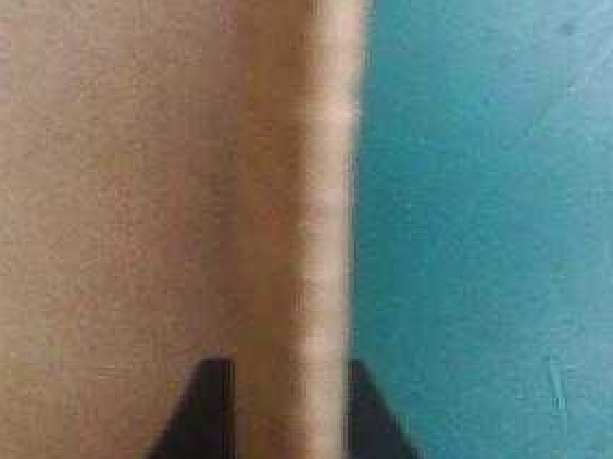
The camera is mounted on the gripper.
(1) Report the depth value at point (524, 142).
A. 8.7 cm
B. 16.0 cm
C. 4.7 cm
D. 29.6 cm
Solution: B.
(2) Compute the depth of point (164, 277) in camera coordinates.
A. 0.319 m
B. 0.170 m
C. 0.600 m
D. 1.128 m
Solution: B.
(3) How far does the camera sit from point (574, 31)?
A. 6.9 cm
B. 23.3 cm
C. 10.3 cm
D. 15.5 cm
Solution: D.
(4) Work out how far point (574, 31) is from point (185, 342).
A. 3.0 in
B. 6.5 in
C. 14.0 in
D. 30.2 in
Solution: A.
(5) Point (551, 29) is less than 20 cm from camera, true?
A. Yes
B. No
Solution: A.
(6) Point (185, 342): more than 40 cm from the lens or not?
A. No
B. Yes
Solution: A.
